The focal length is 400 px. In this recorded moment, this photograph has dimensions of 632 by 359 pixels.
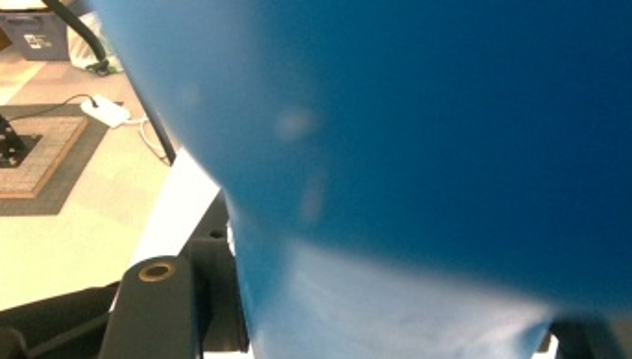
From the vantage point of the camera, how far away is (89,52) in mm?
1625

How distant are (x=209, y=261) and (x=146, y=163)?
132.7cm

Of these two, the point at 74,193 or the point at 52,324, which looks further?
the point at 74,193

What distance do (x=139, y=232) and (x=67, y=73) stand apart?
38.86 inches

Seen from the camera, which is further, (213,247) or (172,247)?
(172,247)

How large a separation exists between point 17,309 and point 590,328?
46.3 centimetres

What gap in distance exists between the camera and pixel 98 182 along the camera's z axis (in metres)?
1.246

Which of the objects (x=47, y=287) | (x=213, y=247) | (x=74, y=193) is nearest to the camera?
(x=213, y=247)

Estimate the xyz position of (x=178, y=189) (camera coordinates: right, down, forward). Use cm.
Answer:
(-13.0, 1.0, 38.1)

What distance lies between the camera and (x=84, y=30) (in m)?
1.481

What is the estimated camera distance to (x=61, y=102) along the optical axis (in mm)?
1521

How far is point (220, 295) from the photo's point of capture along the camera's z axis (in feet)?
0.281

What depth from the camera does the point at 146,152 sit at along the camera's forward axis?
1.341 m

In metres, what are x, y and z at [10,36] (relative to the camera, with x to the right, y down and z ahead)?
(-1.279, -0.599, 1.675)

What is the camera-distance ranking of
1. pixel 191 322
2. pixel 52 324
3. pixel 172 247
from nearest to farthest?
pixel 191 322 < pixel 172 247 < pixel 52 324

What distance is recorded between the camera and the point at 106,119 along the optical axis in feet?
4.710

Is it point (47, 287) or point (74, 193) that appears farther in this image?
point (74, 193)

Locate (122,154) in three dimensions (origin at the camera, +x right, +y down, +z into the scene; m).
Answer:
(-0.643, -0.083, 1.336)

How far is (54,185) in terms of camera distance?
48.68 inches

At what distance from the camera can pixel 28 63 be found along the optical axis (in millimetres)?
1739

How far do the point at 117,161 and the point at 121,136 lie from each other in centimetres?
13.8

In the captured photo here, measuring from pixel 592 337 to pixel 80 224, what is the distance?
1280 mm

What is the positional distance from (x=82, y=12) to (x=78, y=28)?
1.081ft
